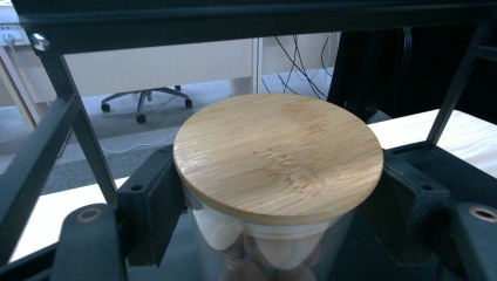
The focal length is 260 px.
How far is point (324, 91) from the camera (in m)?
1.852
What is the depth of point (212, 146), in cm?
7.6
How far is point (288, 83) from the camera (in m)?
2.100
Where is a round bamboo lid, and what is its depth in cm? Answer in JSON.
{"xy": [278, 155], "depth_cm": 7.3}
